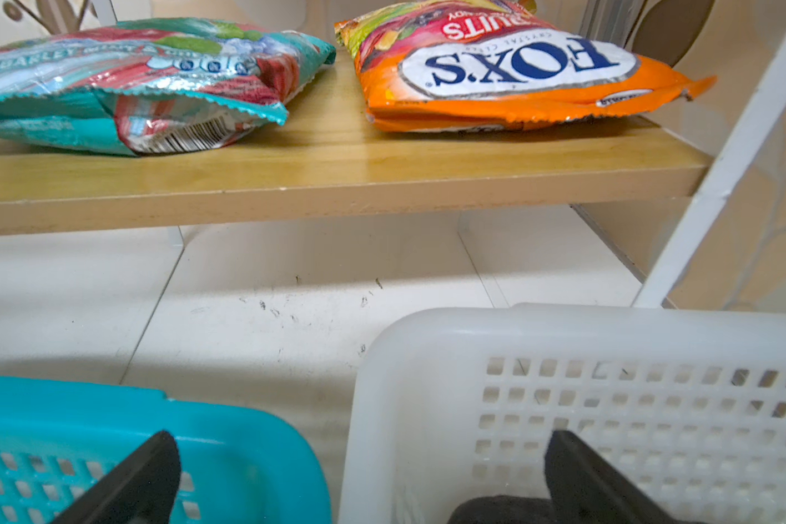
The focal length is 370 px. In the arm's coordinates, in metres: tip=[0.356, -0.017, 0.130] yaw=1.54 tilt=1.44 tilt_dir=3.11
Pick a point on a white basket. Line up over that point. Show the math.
White basket: pixel (624, 343)
Going straight down, the gripper lands at: (359, 484)
Offset right in the picture ≈ 0.103 m
Offset up in the picture ≈ 0.047 m
Picture right, in the arm's axes = (cos(yaw), sin(yaw)) = (cos(1.54), sin(1.54)) = (0.031, 1.000)
Picture up, in the arm's axes = (-sin(yaw), cos(yaw)) = (-1.000, 0.031)
Move = offset right × picture right + offset up × picture up = 0.103 × (0.031, 1.000) + 0.047 × (-1.000, 0.031) = (-0.044, 0.104) m
Goal = tip + move = (0.356, -0.017) + (-0.044, 0.104) = (0.312, 0.087) m
Length of the move = √((-0.044)² + 0.104²) = 0.113 m
Lined up already (within 0.02 m)? 0.113 ≥ 0.02, so no
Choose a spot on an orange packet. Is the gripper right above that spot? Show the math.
Orange packet: pixel (510, 70)
Going straight down, the gripper lands at: (359, 484)
Offset right in the picture ≈ 0.059 m
Offset up in the picture ≈ 0.104 m
Picture right, in the arm's axes = (cos(yaw), sin(yaw)) = (cos(1.54), sin(1.54)) = (0.031, 1.000)
Picture up, in the arm's axes = (-sin(yaw), cos(yaw)) = (-1.000, 0.031)
Move = offset right × picture right + offset up × picture up = 0.059 × (0.031, 1.000) + 0.104 × (-1.000, 0.031) = (-0.102, 0.062) m
Goal = tip + move = (0.356, -0.017) + (-0.102, 0.062) = (0.254, 0.045) m
Length of the move = √((-0.102)² + 0.062²) = 0.119 m
Lined up (within 0.02 m)? 0.119 ≥ 0.02, so no
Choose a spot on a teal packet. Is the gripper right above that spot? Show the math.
Teal packet: pixel (93, 82)
Going straight down, the gripper lands at: (359, 484)
Offset right in the picture ≈ -0.081 m
Offset up in the picture ≈ 0.070 m
Picture right, in the arm's axes = (cos(yaw), sin(yaw)) = (cos(1.54), sin(1.54)) = (0.031, 1.000)
Picture up, in the arm's axes = (-sin(yaw), cos(yaw)) = (-1.000, 0.031)
Move = offset right × picture right + offset up × picture up = -0.081 × (0.031, 1.000) + 0.070 × (-1.000, 0.031) = (-0.073, -0.079) m
Goal = tip + move = (0.356, -0.017) + (-0.073, -0.079) = (0.283, -0.096) m
Length of the move = √((-0.073)² + (-0.079)²) = 0.108 m
Lined up (within 0.02 m)? 0.108 ≥ 0.02, so no
